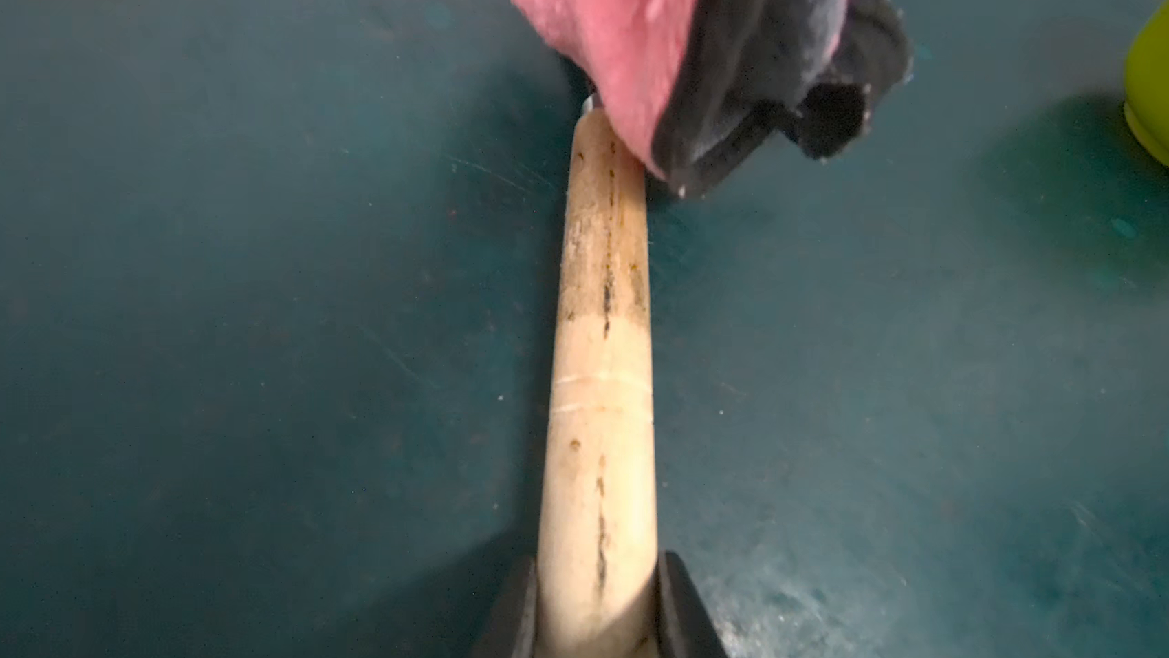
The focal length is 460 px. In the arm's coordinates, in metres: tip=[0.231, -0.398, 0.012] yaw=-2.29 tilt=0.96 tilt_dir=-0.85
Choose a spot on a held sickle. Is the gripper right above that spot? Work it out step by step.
Held sickle: pixel (602, 429)
Going straight down, the gripper lands at: (594, 591)
Gap right in the image ≈ -0.003 m
Gap up in the image ≈ 0.026 m
Image right, in the arm's axes = (cos(yaw), sin(yaw)) = (cos(-2.29), sin(-2.29)) = (-0.659, -0.752)
Image up, in the arm's axes = (-sin(yaw), cos(yaw)) = (0.752, -0.659)
Move = gap right · image right + gap up · image up = -0.003 · (-0.659, -0.752) + 0.026 · (0.752, -0.659) = (0.022, -0.015) m
Target = tip + move = (0.231, -0.398) + (0.022, -0.015) = (0.253, -0.413) m
Length of the move = √(0.022² + (-0.015)²) = 0.027 m
Lined up (within 0.02 m)? 0.027 ≥ 0.02, so no
